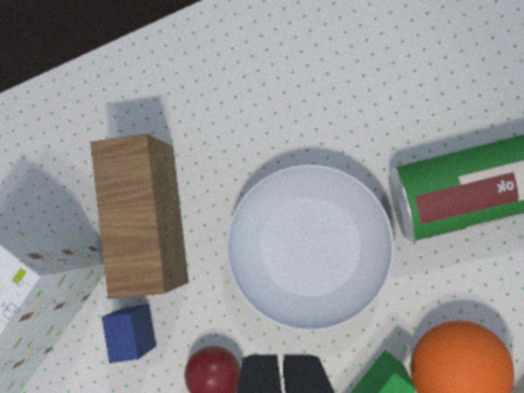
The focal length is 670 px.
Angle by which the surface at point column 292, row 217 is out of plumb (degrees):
90
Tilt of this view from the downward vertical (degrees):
6
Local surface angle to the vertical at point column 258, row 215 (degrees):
46
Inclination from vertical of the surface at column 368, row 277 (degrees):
42
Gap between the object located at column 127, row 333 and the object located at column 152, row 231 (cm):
1.3
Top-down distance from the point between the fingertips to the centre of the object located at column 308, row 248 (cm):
0.9
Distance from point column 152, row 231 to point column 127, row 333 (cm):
8.1
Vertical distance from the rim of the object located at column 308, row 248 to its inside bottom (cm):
2.7
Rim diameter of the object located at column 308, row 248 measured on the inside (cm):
11.3
